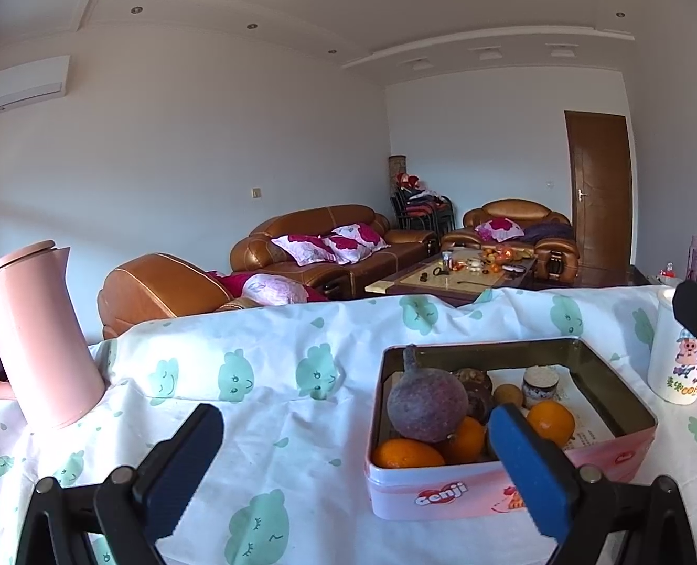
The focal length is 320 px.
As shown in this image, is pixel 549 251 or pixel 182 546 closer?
pixel 182 546

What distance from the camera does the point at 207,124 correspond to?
2.372 metres

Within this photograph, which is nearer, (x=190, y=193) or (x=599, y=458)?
(x=599, y=458)

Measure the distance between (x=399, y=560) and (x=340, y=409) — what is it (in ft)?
0.511

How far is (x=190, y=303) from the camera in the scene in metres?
1.101

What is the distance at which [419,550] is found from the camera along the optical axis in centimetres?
13.0

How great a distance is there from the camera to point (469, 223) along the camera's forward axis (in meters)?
3.858

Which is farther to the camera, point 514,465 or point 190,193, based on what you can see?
point 190,193

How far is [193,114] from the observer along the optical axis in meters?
2.241

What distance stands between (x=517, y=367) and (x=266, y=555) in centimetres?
27.2

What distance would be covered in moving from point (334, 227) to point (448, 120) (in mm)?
2488

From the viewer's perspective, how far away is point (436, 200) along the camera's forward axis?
4099 millimetres

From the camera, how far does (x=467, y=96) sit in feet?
12.375

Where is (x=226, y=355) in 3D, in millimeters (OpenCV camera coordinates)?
(-136, 78, 331)

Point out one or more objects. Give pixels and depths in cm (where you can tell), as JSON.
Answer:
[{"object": "pink rectangular tin", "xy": [470, 496], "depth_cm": 13.9}, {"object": "pink kettle", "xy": [32, 334]}, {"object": "large round purple fruit", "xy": [428, 405], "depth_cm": 16.5}, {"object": "white tablecloth", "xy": [312, 428], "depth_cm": 25.0}]

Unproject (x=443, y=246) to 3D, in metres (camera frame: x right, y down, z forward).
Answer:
(1.081, -0.419, 3.539)

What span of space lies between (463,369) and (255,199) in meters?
2.901

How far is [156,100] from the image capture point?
6.403ft
